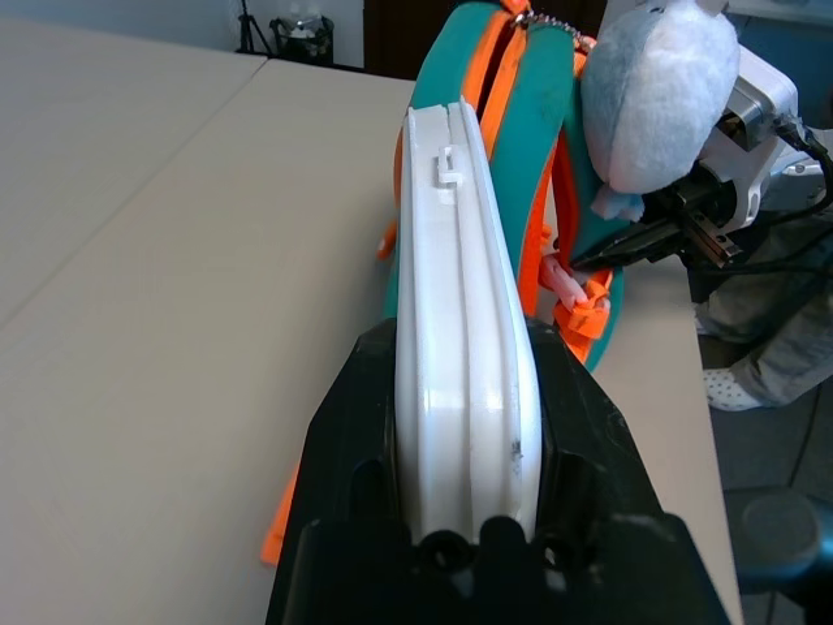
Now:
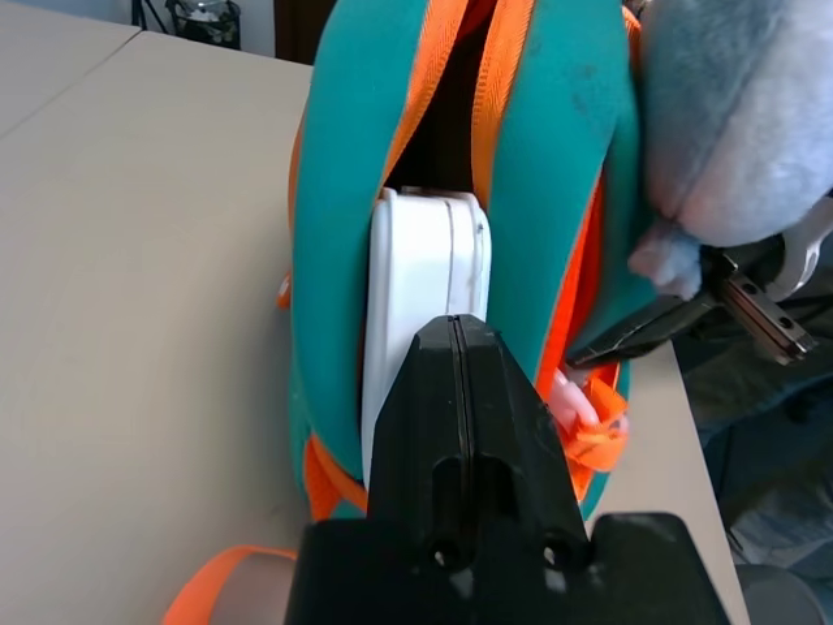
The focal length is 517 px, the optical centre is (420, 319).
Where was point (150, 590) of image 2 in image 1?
[306, 416]
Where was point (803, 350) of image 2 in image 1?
[729, 255]
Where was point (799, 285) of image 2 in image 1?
[749, 219]
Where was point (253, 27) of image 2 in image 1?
[344, 39]
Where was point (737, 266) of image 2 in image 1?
[686, 202]
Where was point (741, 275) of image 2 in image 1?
[694, 209]
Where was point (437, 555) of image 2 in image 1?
on the gripper
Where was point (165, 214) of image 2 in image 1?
[298, 194]
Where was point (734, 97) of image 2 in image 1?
[622, 96]
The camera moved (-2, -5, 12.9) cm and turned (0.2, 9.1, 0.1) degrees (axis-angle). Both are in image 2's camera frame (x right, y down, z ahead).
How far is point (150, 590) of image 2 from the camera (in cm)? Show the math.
Same point in image 1: (306, 416)
Lens distortion: small
With the camera's turn undone = (306, 416) rotated by (-0.2, -9.1, -0.1) degrees = (216, 423)
Parallax in y = 423 - 590 = -167 px
Pixels from centre = 423 - 319 = 104 px
Depth = (focal length * move down - pixels from centre * move ahead) / parallax = (517 * (-5) - 104 * 12.9) / (-167) = (-2585 - 1341.6) / (-167) = -3926.6 / (-167) = 23.5 cm
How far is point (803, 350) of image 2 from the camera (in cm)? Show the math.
Same point in image 1: (729, 255)
Lens distortion: small
With the camera's turn undone = (729, 255) rotated by (-0.2, -9.1, -0.1) degrees = (626, 261)
Parallax in x = 626 - 803 = -177 px
Pixels from centre = 626 - 420 = 206 px
Depth = (focal length * move right - pixels from centre * move ahead) / parallax = (517 * (-2) - 206 * 12.9) / (-177) = (-1034 - 2657.4) / (-177) = -3691.4 / (-177) = 20.9 cm
